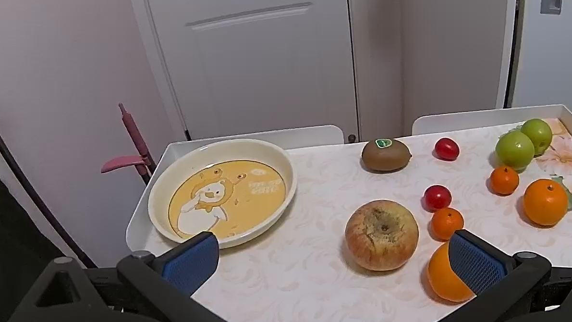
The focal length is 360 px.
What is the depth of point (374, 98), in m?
1.441
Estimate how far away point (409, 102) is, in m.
1.319
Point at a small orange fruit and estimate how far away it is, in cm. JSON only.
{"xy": [545, 200], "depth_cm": 34.9}
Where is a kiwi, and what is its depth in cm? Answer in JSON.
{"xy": [382, 154], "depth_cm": 45.7}
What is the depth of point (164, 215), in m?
0.415
